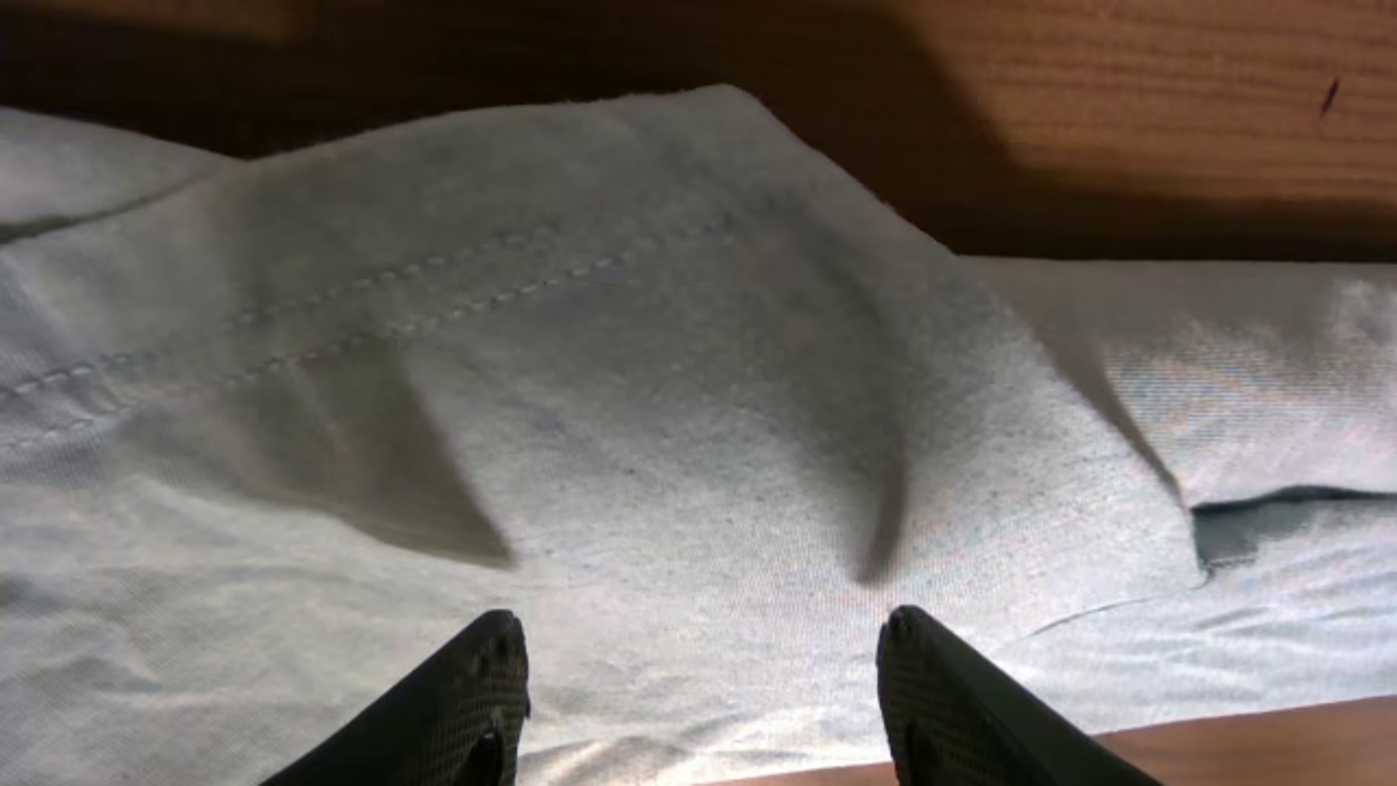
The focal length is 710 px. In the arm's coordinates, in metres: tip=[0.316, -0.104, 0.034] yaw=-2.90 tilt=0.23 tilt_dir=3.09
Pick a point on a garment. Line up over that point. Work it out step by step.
Garment: pixel (540, 361)
Going straight down, the gripper lands at: (664, 516)
Error right in the image: about -0.018 m
Error up in the image: about 0.028 m
Image right, in the arm's axes = (cos(yaw), sin(yaw)) = (cos(-2.90), sin(-2.90)) = (-0.971, -0.239)
Image up, in the arm's axes = (-sin(yaw), cos(yaw)) = (0.239, -0.971)
Move = error right * image right + error up * image up = -0.018 * (-0.971, -0.239) + 0.028 * (0.239, -0.971) = (0.024, -0.023) m
Goal = tip + move = (0.316, -0.104) + (0.024, -0.023) = (0.340, -0.127) m
Length of the move = sqrt(0.024^2 + (-0.023)^2) = 0.033 m
Lined up before the move (within 0.02 m)? 0.033 >= 0.02, so no
